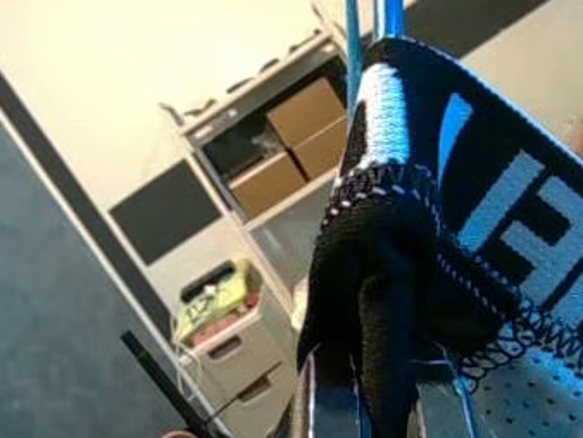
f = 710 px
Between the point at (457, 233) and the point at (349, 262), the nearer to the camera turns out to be the point at (349, 262).
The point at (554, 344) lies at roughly 124 mm from the camera.
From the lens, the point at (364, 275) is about 87 mm away.
